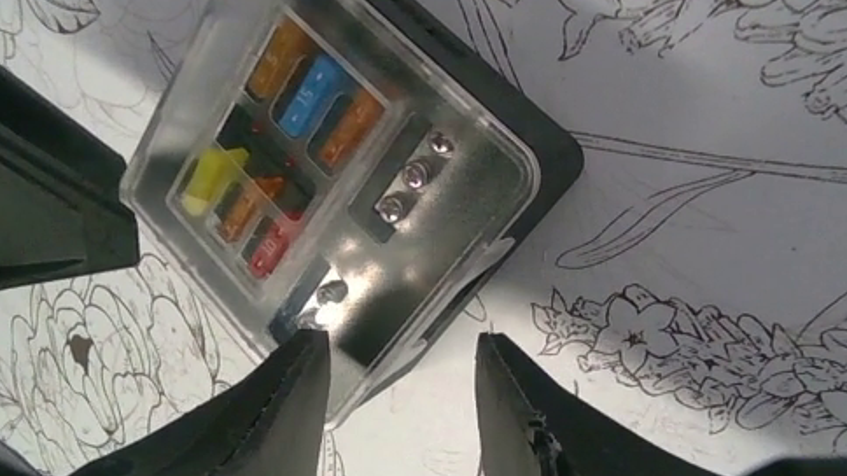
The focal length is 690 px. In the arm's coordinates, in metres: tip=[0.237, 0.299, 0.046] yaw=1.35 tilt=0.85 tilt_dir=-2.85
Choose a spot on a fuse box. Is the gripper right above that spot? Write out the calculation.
Fuse box: at (336, 139)
Going straight down, the gripper lands at: (391, 345)
Error right in the picture ≈ -0.013 m
Error up in the picture ≈ 0.044 m
Picture right, in the arm's axes = (cos(yaw), sin(yaw)) = (cos(1.35), sin(1.35)) = (0.219, 0.976)
Picture up, in the arm's axes = (-sin(yaw), cos(yaw)) = (-0.976, 0.219)
Move = error right · picture right + error up · picture up = -0.013 · (0.219, 0.976) + 0.044 · (-0.976, 0.219) = (-0.046, -0.003) m
Goal = tip + move = (0.237, 0.299) + (-0.046, -0.003) = (0.191, 0.296) m
Length of the move = √((-0.046)² + (-0.003)²) = 0.046 m
Lined up (within 0.02 m)? 0.046 ≥ 0.02, so no
